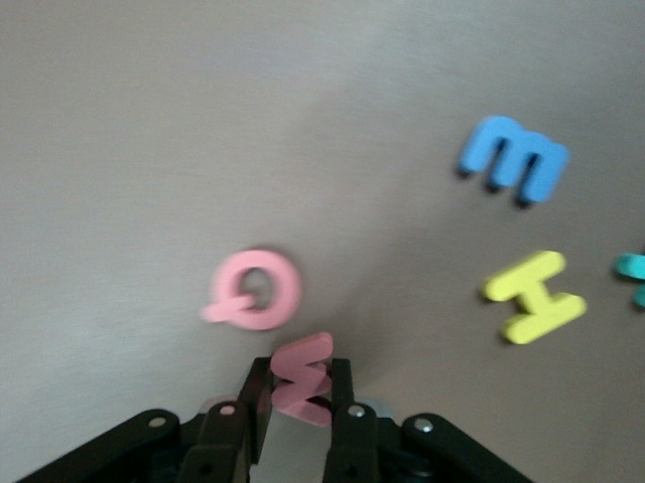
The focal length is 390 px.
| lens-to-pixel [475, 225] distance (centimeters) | 16 |
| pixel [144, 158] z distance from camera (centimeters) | 16 |
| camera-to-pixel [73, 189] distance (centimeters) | 16 |
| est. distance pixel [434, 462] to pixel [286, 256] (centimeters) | 9 |
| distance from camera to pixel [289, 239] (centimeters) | 16 |
